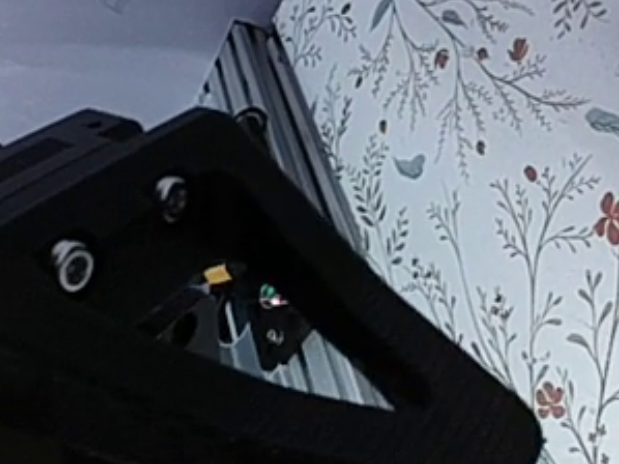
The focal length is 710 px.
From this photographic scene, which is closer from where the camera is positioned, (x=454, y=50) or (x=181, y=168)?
(x=181, y=168)

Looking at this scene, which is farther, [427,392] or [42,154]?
[42,154]

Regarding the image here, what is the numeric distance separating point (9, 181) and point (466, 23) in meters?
0.289

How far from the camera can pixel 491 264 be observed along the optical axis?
1.014ft

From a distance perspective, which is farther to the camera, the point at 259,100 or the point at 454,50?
the point at 259,100

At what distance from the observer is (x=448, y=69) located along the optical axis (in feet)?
1.155

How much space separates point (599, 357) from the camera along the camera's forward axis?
25.0cm

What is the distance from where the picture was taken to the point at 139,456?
8.2cm

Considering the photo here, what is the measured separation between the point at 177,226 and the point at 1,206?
0.028m

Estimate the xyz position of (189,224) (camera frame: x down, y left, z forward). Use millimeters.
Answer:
(-1, 19, 111)

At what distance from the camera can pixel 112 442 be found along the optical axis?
8.2cm

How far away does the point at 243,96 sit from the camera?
1.873ft

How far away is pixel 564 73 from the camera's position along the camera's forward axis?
0.282 metres

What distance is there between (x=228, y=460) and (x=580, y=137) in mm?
236

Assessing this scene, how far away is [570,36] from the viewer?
28.0 cm

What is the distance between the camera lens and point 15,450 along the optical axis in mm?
106

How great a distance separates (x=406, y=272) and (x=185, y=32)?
36.5cm

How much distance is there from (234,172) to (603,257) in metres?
0.192

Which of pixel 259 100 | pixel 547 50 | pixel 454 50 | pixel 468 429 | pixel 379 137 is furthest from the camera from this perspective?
pixel 259 100

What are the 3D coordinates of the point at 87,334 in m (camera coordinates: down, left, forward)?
(0.012, 0.026, 0.081)

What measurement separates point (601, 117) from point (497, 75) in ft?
0.228

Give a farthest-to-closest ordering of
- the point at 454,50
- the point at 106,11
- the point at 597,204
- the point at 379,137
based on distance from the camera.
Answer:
the point at 106,11
the point at 379,137
the point at 454,50
the point at 597,204

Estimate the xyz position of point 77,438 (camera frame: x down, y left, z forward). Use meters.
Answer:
(0.026, 0.029, 0.083)
